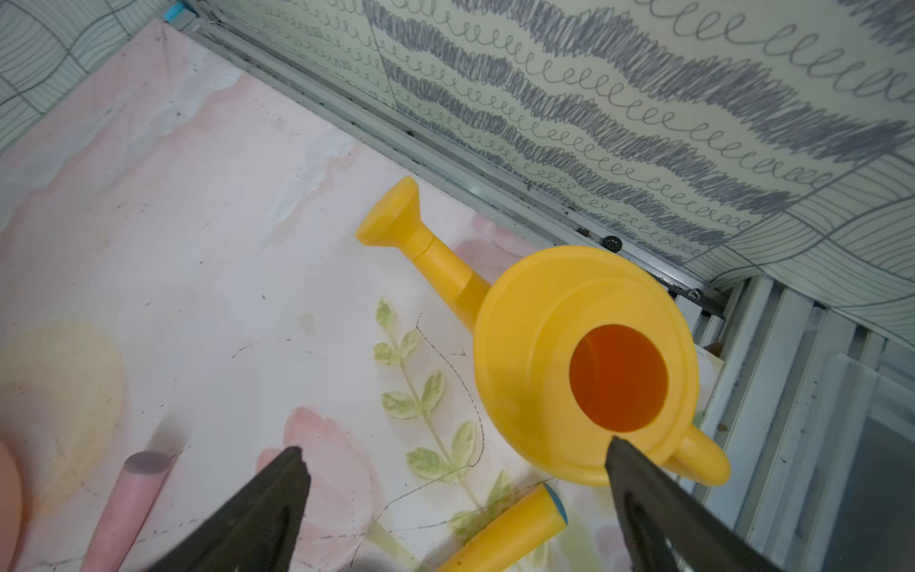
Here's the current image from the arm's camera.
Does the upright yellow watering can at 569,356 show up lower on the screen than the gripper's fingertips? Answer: no
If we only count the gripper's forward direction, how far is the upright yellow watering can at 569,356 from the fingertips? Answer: approx. 5.1 cm
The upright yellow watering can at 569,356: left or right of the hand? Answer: right
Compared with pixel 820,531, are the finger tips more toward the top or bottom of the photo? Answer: top
